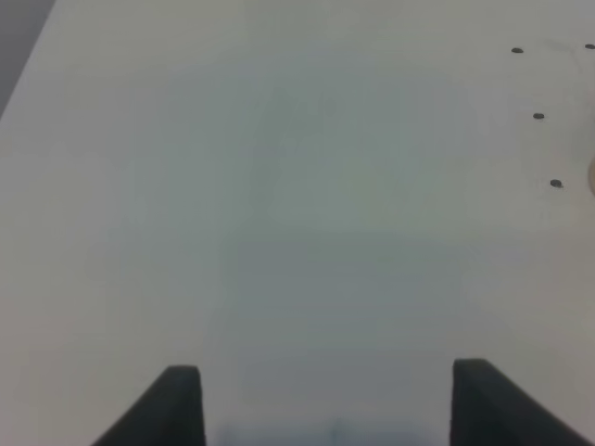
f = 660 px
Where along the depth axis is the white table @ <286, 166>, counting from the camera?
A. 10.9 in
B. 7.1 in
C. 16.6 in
C

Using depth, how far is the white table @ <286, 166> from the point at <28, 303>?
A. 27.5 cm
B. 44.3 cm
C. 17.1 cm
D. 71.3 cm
C

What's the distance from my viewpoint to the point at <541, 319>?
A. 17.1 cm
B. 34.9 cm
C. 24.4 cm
B

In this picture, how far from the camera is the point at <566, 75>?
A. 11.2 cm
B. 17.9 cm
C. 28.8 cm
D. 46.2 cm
D

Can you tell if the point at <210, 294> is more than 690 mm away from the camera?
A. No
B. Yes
A

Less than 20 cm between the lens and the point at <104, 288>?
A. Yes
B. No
B

